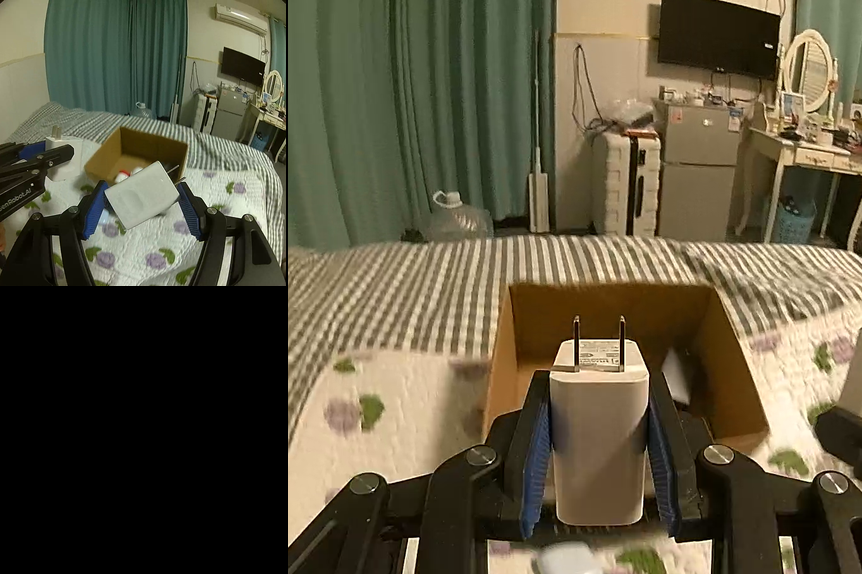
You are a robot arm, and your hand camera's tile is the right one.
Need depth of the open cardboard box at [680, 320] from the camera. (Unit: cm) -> The camera is 42.6 cm from the open cardboard box at [680, 320].
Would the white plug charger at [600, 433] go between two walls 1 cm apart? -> nope
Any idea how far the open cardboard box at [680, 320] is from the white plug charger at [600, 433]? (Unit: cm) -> They're about 33.8 cm apart.
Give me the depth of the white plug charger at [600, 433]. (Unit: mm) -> I'd say 101 mm.
